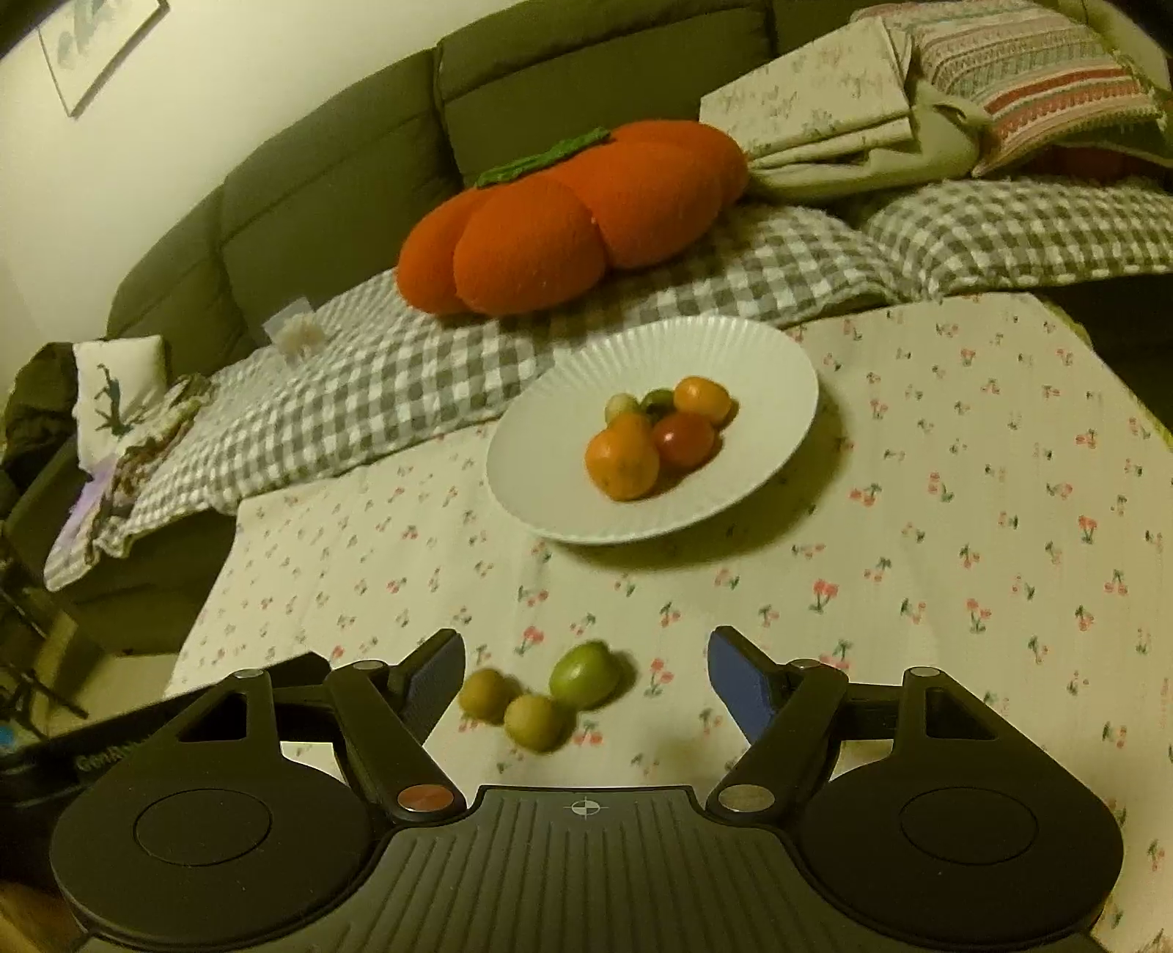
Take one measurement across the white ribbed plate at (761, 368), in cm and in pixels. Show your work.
Actual size ≈ 20.8 cm
Opposite edges: (487, 483), (817, 377)
Size in pixels = √((817 - 487)² + (483 - 377)²) = 347 px
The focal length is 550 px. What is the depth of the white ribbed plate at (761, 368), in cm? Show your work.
Depth = focal length × actual size / size in pixels = 550 × 20.8 / 347 = 33.0 cm
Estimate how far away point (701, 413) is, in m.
0.33
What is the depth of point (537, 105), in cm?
72.8
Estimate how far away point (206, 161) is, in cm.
90.3
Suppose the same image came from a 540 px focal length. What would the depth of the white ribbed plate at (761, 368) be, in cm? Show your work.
Depth = focal length × actual size / size in pixels = 540 × 20.8 / 347 = 32.4 cm
